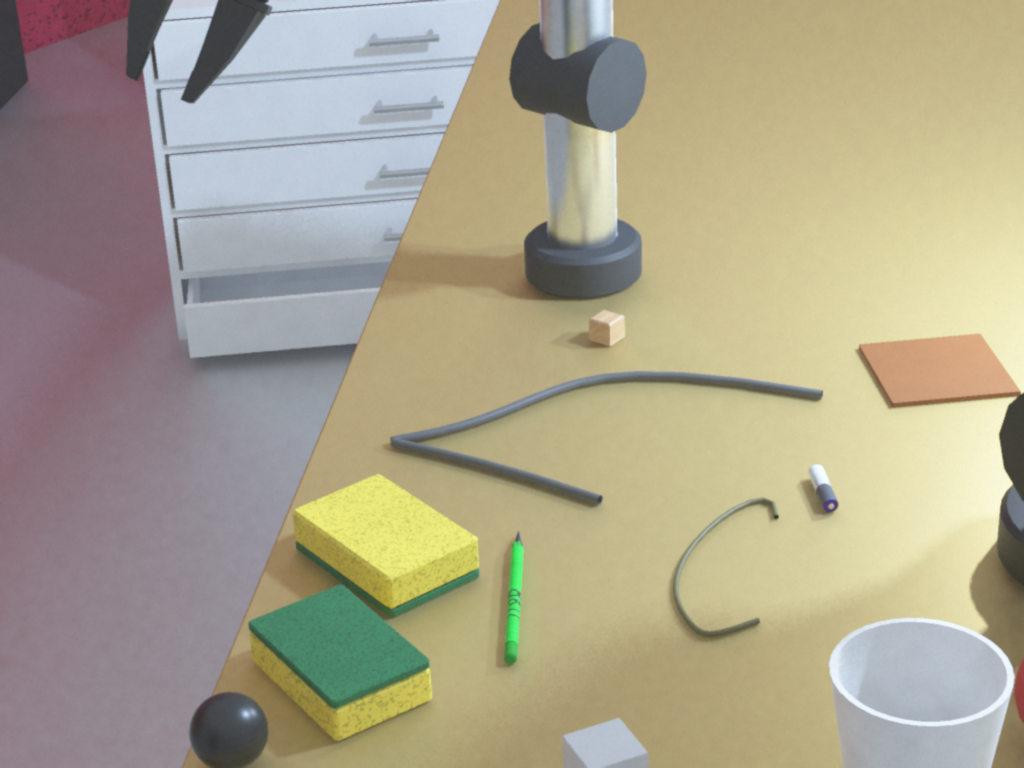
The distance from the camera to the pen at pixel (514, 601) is 4.1 ft.
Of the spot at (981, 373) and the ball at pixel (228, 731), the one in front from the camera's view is the ball at pixel (228, 731).
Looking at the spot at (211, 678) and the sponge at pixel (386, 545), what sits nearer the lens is the sponge at pixel (386, 545).
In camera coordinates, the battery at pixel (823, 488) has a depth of 4.4 ft.
